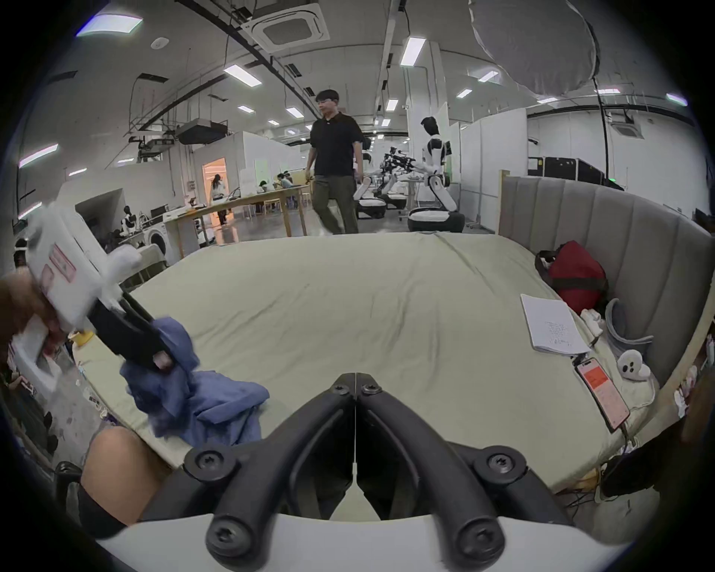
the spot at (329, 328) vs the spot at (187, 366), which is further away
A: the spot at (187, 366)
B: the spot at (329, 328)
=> B: the spot at (329, 328)
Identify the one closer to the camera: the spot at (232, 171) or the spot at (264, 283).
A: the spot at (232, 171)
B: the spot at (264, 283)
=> B: the spot at (264, 283)
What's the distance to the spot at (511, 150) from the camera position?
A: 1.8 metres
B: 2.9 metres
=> A: 1.8 metres
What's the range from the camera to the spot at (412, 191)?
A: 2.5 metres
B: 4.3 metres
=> B: 4.3 metres
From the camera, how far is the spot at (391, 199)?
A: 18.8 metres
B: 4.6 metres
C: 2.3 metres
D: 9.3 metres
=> B: 4.6 metres
